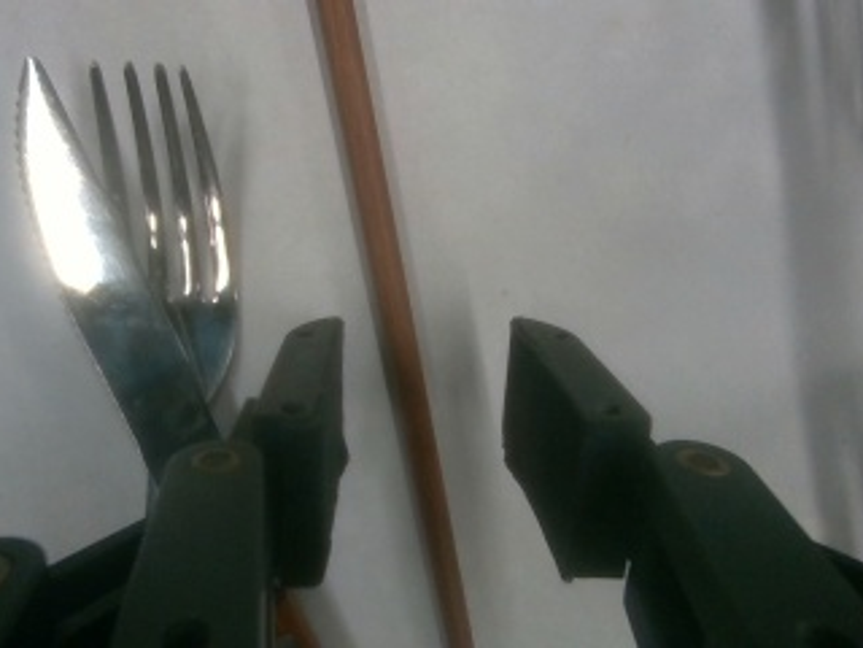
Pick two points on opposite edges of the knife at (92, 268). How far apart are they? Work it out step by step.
Real size: about 1.3 cm
Edge pixels: (60, 283), (131, 250)
Size in the image = sqrt((131 - 60)^2 + (283 - 250)^2) = 78 px
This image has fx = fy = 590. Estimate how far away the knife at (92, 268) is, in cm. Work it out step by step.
Depth = focal length * real size / size in the image = 590 * 1.3 / 78 = 9.8 cm
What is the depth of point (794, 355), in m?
0.129
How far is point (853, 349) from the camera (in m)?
0.130
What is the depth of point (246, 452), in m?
0.069
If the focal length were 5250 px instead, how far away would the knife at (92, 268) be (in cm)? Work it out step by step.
Depth = focal length * real size / size in the image = 5250 * 1.3 / 78 = 87.5 cm
